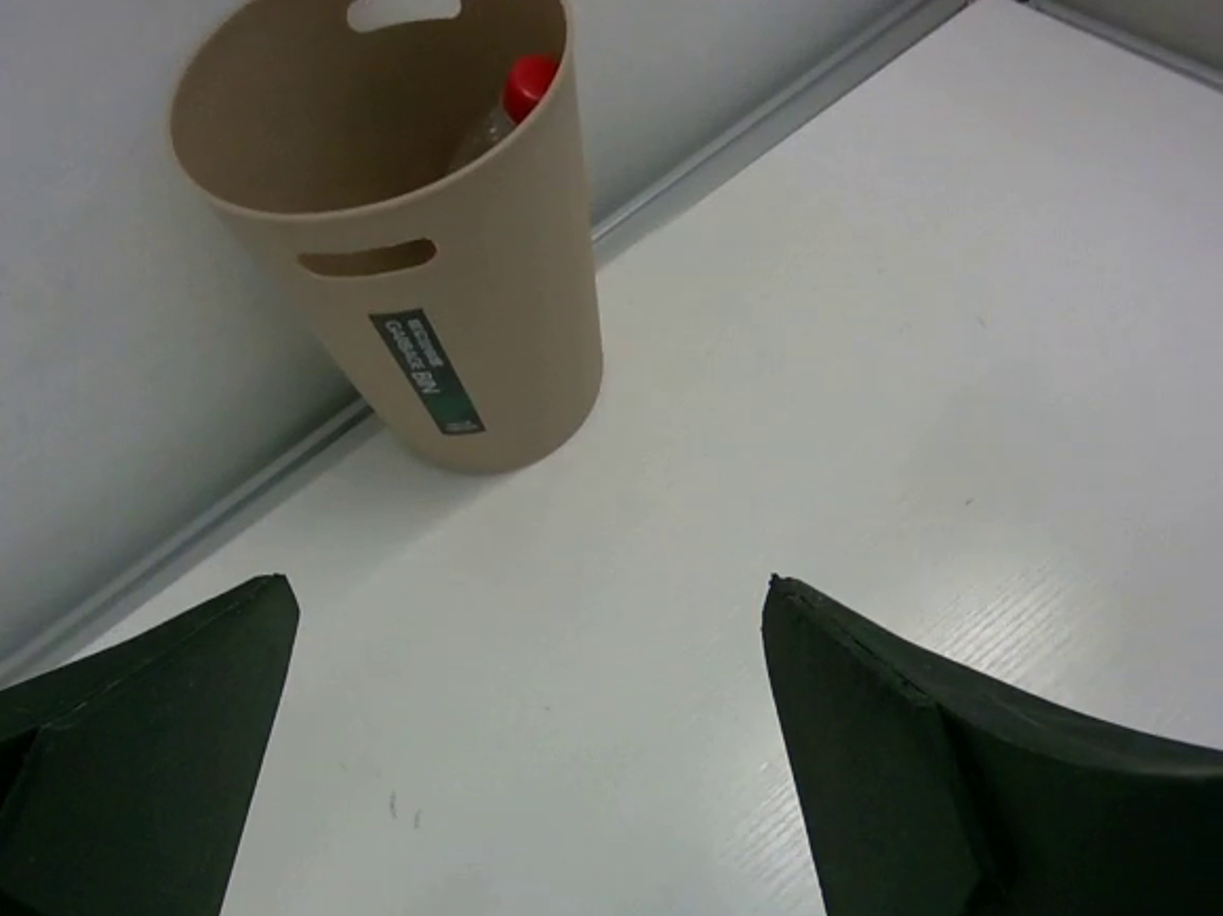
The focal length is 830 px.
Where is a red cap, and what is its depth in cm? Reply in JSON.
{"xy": [533, 72], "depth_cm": 38.9}
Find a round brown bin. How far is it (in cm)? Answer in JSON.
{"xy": [445, 283], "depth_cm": 37.3}
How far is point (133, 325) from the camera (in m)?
0.488
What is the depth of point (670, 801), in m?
0.436
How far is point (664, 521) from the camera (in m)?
0.512
